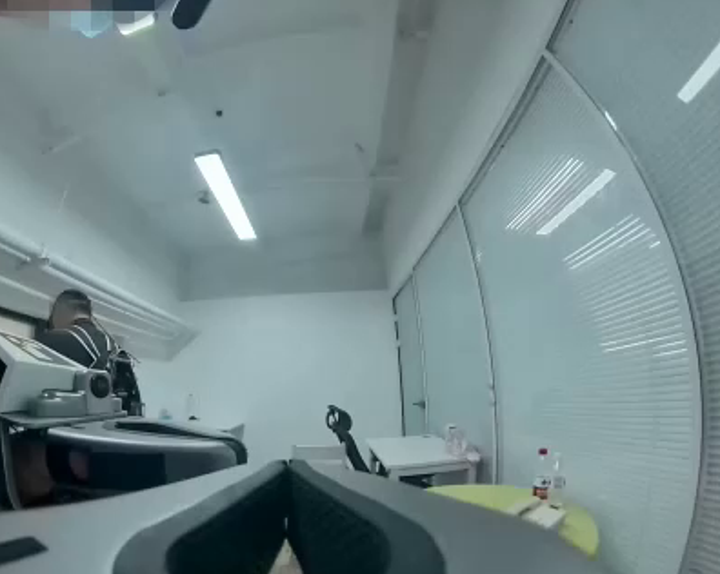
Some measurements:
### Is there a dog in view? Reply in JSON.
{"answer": "no"}

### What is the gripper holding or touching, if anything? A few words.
Nothing that can be seen

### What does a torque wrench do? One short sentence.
It tightens a bolt or nut to a set amount of torque.

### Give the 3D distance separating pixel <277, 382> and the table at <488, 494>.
2.79 m

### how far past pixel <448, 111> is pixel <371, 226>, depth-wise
2.21 m

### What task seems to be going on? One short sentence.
No clear task is visible; a person is standing with their back turned near some equipment in a room.

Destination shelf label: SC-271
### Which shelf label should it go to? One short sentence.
It should go to the shelf labelled SC-271.

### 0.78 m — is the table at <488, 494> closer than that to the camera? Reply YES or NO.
NO

